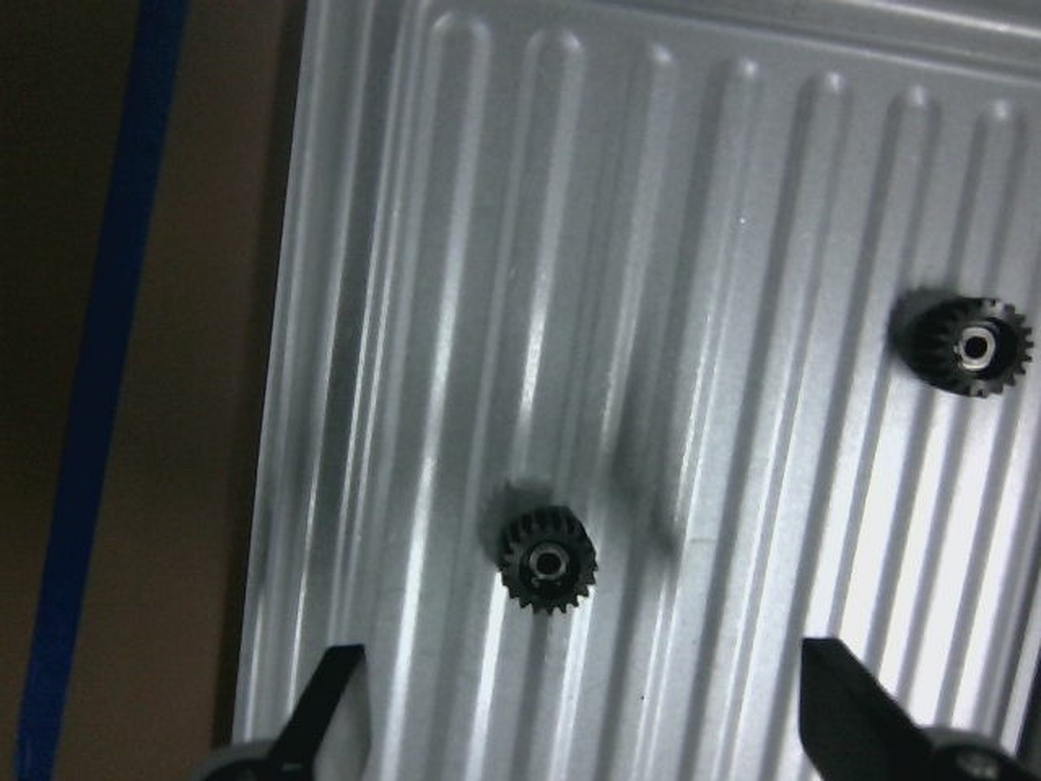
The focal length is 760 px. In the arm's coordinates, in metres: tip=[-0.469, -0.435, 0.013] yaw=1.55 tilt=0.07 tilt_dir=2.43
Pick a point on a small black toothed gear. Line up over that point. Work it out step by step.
Small black toothed gear: at (547, 554)
Spot straight below the gripper: (570, 630)
Gap right in the image ≈ -0.006 m
Gap up in the image ≈ 0.022 m
Image right, in the arm's axes = (cos(yaw), sin(yaw)) = (cos(1.55), sin(1.55)) = (0.021, 1.000)
Image up, in the arm's axes = (-sin(yaw), cos(yaw)) = (-1.000, 0.021)
Move = gap right × image right + gap up × image up = -0.006 × (0.021, 1.000) + 0.022 × (-1.000, 0.021) = (-0.022, -0.006) m
New position = tip + move = (-0.469, -0.435) + (-0.022, -0.006) = (-0.491, -0.441) m
Length of the move = √((-0.022)² + (-0.006)²) = 0.023 m
Lined up already (within 0.02 m)? 0.023 ≥ 0.02, so no
